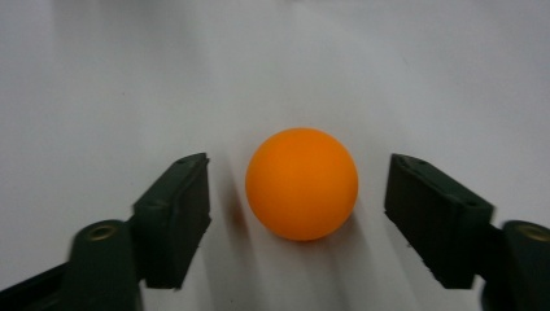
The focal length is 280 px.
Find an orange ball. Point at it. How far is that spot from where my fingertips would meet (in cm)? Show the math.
Where the fingertips would meet: pixel (296, 171), depth ≈ 11.2 cm
Orange ball: pixel (301, 182), depth ≈ 8.6 cm
Ahead = object depth - fingertip depth = 8.6 - 11.2 = -2.6 cm
Right of the fingertips ≈ -0.1 cm
Down from the fingertips ≈ 0.2 cm
Straight-line distance = sqrt(ahead^2 + right^2 + down^2) = sqrt((-2.6)^2 + (-0.1)^2 + 0.2^2) = 2.6 cm
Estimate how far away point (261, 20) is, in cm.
15.2
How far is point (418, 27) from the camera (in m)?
0.160
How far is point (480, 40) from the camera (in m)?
0.161
